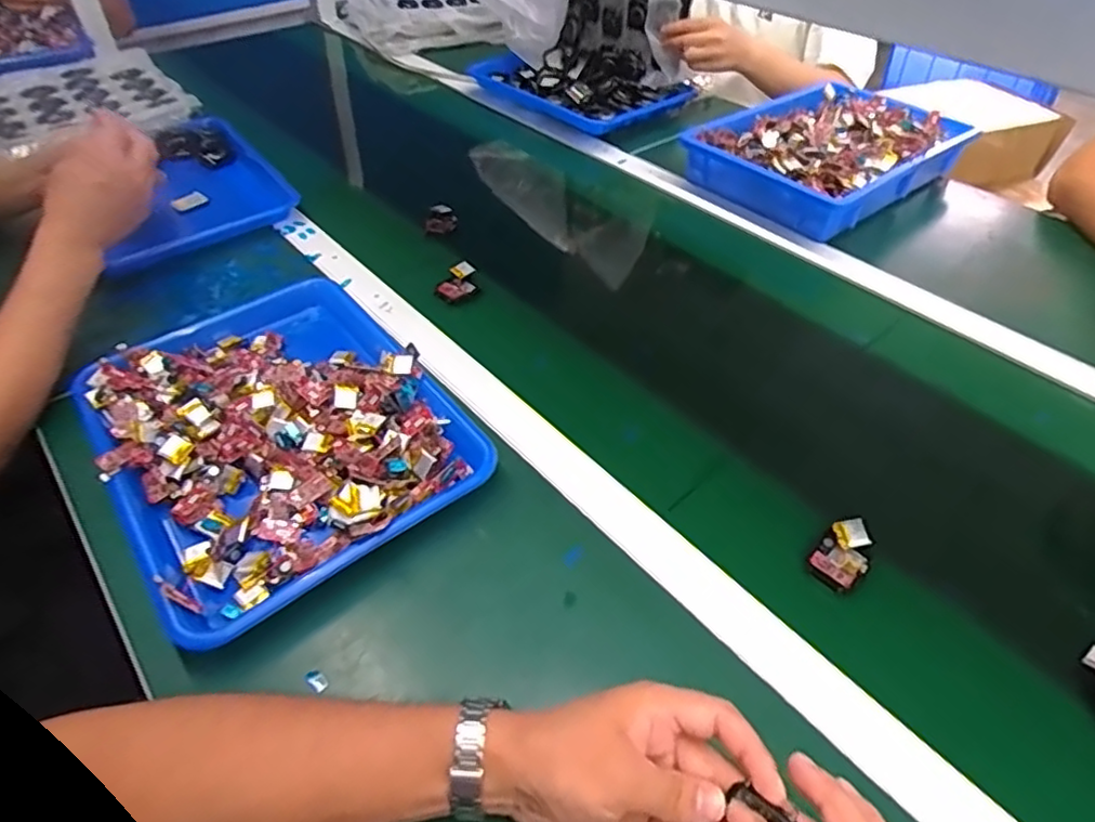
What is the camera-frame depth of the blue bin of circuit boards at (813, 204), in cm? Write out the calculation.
Edge pixels: (680, 141), (978, 130)
True size across the line of sight ≈ 41.0 cm
Size in the image = √((978 − 680)² + (141 − 130)²) = 298 px
Focal length ≈ 680 px
Distance from the camera = focal length × true size / size in the image = 680 × 41.0 / 298 = 93.6 cm
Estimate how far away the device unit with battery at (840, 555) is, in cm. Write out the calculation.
Edge pixels: (863, 519), (819, 578)
True size across the line of sight ≈ 5.4 cm
Size in the image = √((863 − 819)² + (578 − 519)²) = 74 px
Distance from the camera = focal length × true size / size in the image = 680 × 5.4 / 74 = 49.6 cm
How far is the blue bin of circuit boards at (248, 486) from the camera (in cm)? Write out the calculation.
Edge pixels: (166, 634), (486, 435)
True size across the line of sight ≈ 32.1 cm
Size in the image = √((486 − 166)² + (634 − 435)²) = 377 px
Distance from the camera = focal length × true size / size in the image = 680 × 32.1 / 377 = 57.9 cm
